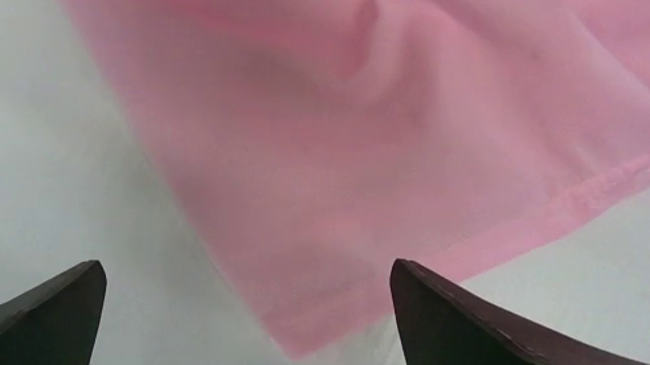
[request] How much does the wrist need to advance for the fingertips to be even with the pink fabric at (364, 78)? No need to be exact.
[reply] 9cm
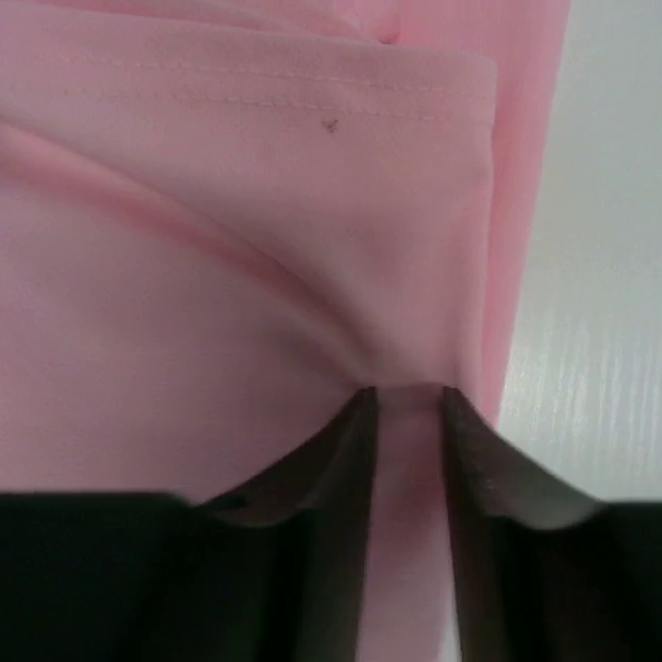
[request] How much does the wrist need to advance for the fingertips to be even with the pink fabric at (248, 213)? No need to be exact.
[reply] 3cm
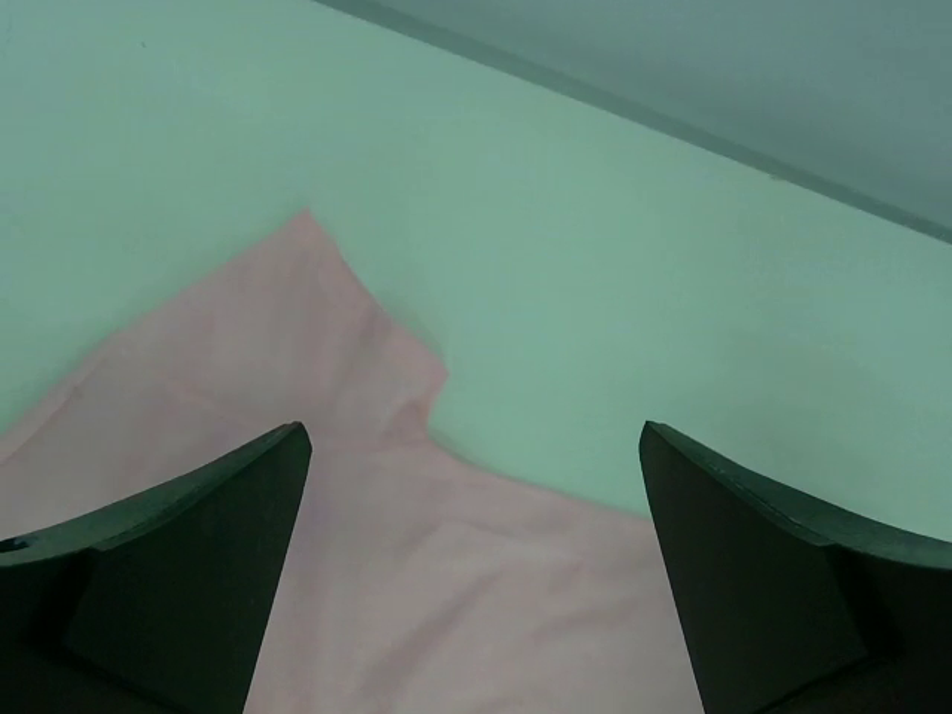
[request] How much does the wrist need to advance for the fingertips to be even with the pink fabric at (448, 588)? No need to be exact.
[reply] 3cm
